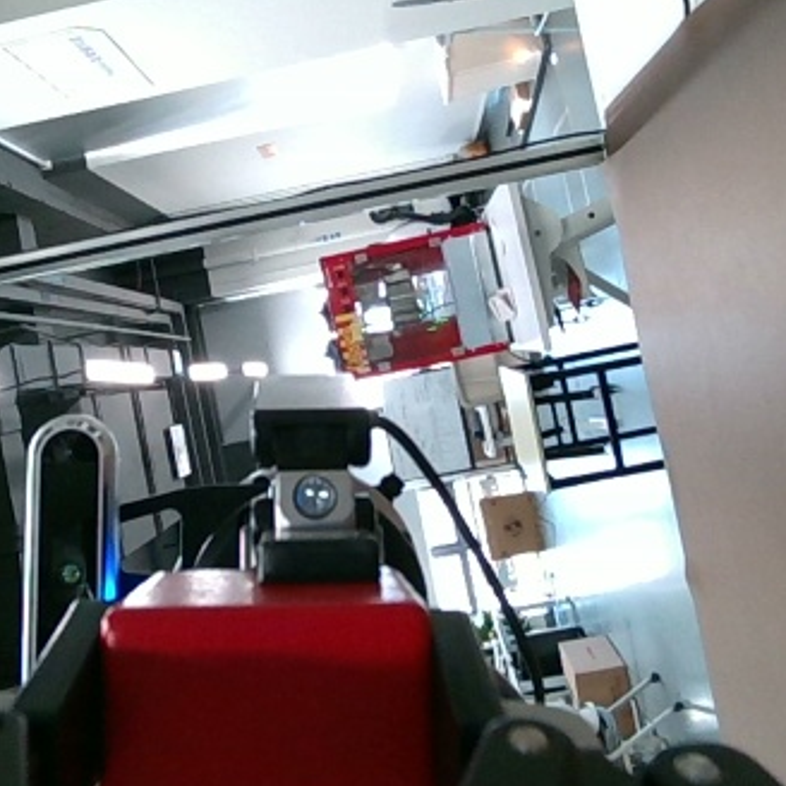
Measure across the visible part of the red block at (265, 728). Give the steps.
Actual size ≈ 4.8 cm
Endpoints: (106, 728), (430, 728)
Size in pixels = 430 - 106 = 324 px
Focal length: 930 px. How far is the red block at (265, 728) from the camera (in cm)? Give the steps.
Distance from the camera = focal length · actual size / size in pixels = 930 · 4.8 / 324 = 13.8 cm
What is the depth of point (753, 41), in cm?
83.2
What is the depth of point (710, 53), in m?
0.934
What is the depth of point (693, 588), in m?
1.412
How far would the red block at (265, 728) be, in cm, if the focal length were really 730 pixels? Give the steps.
Distance from the camera = focal length · actual size / size in pixels = 730 · 4.8 / 324 = 10.8 cm
